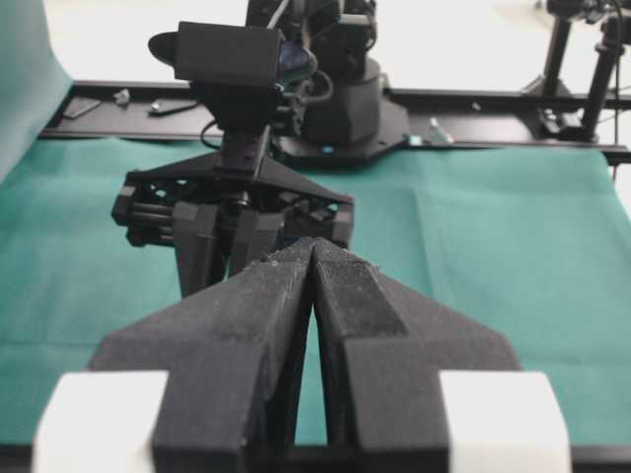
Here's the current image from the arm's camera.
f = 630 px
Would the black frame rail at (493, 99) be farther from the viewpoint than the surface at (267, 82)? Answer yes or no. Yes
how far away is the surface at (313, 143) from the camera in this shot
A rough figure will do. Roughly 71cm
How far into the scene is the surface at (175, 139), counting from the camera? A rough figure will do. Roughly 76cm
Estimate the camera's range to the surface at (270, 61). A rough figure will do. Roughly 30cm
